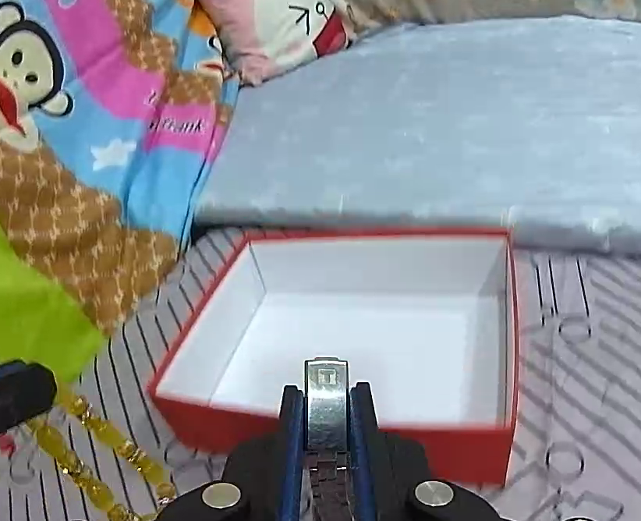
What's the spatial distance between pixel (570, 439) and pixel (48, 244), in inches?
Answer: It's about 20.5 in.
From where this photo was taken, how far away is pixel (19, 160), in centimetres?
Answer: I'd say 45.9 cm.
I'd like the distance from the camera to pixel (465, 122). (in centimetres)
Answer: That's 60.2 cm.
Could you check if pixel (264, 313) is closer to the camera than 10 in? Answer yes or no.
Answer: No.
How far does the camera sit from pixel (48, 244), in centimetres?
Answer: Maybe 47.4 cm.
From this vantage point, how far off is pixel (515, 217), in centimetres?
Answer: Somewhere near 41.8 cm.
